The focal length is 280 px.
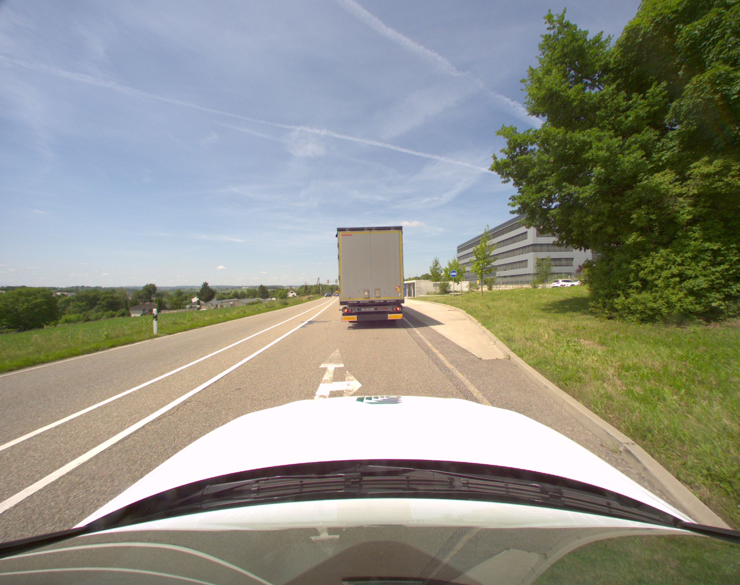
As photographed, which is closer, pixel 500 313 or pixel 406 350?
pixel 406 350

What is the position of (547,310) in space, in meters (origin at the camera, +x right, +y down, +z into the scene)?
(7.30, 0.82, 11.77)

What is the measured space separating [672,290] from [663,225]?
191 centimetres

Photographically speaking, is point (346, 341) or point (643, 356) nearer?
point (643, 356)

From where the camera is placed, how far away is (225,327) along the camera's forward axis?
44.7ft

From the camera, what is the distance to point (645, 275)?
773cm

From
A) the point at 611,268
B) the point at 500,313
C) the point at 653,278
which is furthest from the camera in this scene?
the point at 500,313

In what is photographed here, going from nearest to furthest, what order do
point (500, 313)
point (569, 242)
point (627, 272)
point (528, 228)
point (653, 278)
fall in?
point (653, 278) < point (627, 272) < point (569, 242) < point (500, 313) < point (528, 228)

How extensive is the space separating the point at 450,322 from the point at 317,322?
6.48 meters

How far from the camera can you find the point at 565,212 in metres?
9.51

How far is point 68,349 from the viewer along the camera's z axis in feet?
27.5

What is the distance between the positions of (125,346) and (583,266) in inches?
655

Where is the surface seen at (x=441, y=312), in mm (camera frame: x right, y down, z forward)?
(4343, 1389, 18192)

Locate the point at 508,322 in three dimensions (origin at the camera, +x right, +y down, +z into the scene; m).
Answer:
(4.66, 1.10, 9.66)

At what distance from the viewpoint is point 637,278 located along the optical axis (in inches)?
322

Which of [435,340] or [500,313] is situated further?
[500,313]

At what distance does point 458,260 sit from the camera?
34.6 metres

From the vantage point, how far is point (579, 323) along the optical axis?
8.60 meters

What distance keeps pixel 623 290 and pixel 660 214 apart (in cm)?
229

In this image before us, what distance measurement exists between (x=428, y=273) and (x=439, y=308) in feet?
73.8

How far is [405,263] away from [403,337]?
3008 millimetres

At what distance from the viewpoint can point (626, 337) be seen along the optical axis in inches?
252

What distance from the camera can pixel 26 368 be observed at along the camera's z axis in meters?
6.64
